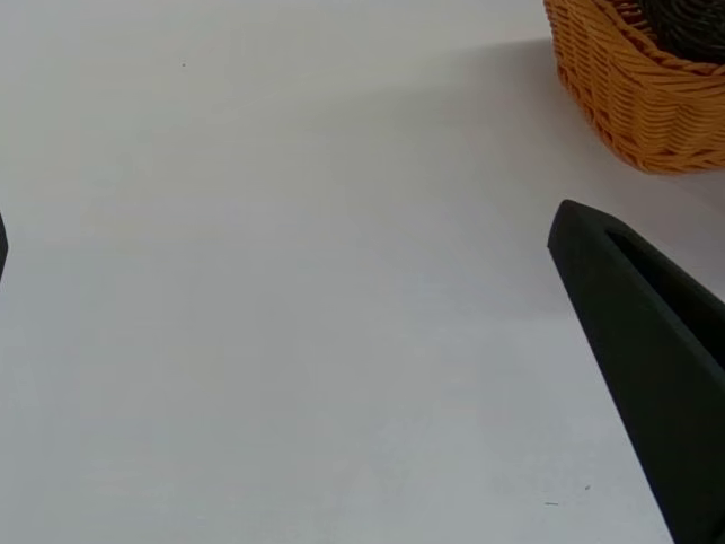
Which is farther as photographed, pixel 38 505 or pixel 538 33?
pixel 538 33

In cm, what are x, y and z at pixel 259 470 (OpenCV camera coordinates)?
(-4.4, 8.4, 30.6)

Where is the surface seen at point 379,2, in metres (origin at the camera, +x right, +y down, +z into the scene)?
(0.011, -0.208, 0.567)

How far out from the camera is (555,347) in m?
0.358

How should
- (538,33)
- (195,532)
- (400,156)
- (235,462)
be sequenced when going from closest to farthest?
(195,532), (235,462), (400,156), (538,33)

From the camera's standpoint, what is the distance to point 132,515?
0.288m

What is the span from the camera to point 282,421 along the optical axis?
12.67 inches

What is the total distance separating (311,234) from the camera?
0.399 metres

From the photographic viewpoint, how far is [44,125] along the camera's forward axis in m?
0.454

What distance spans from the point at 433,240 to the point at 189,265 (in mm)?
131

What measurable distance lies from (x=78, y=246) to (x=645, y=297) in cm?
34.2

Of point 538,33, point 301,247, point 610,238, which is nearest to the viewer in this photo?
point 610,238

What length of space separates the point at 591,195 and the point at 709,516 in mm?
355

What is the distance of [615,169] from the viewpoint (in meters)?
0.444

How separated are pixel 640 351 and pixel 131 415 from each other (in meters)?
0.261

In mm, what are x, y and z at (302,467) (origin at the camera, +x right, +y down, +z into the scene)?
(-26, 82, 308)

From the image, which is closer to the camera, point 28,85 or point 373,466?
point 373,466

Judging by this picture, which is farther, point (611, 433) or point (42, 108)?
point (42, 108)

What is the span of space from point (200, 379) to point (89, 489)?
0.069 meters

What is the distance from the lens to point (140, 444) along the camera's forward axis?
31.0cm

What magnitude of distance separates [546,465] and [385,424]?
67 mm

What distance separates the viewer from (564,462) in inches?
12.53

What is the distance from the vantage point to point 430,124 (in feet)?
1.534
